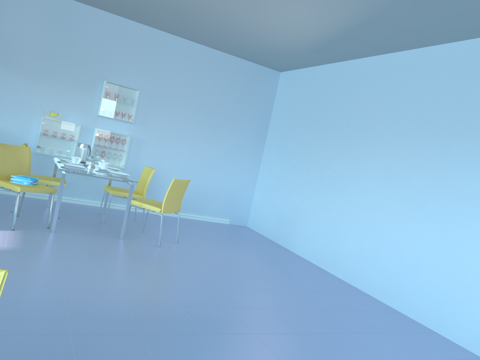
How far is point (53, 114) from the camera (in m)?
5.083
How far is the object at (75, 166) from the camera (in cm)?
413.8
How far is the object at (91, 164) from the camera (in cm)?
461.2
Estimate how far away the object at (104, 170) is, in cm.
449.1
